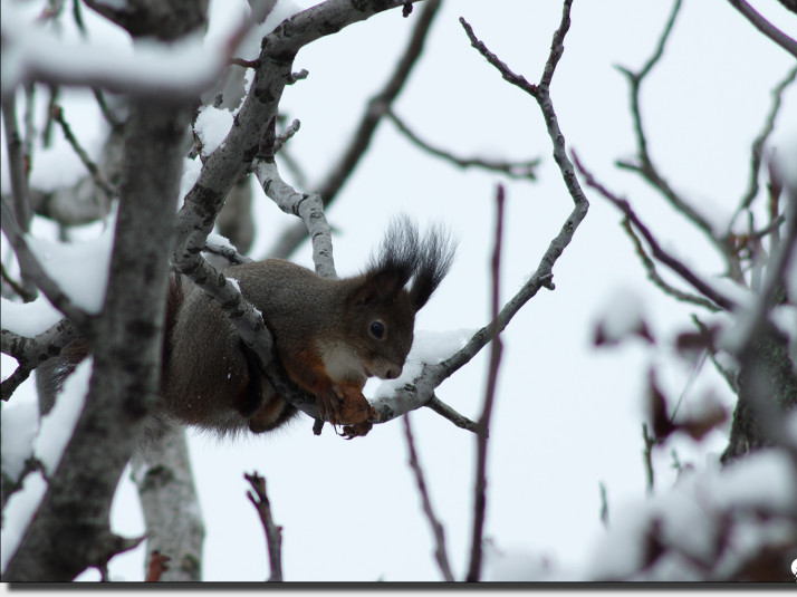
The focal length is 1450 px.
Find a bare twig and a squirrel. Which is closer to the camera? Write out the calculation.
Bare twig: at (537, 278), depth ~ 71.9 cm
Squirrel: at (299, 333), depth ~ 84.9 cm
Depths: 71.9 < 84.9
Answer: bare twig
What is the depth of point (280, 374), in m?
0.823
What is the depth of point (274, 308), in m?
0.859
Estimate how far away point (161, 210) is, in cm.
47.9
